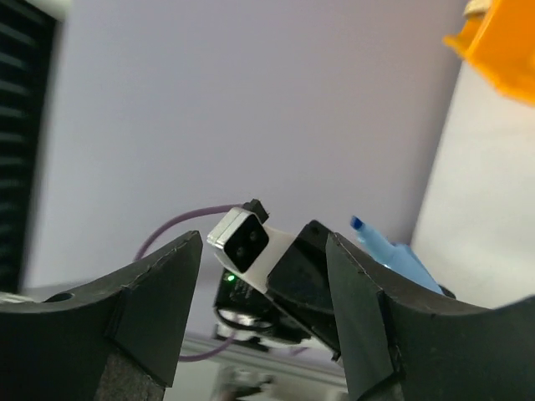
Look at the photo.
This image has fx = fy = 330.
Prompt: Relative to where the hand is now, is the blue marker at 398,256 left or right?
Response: right

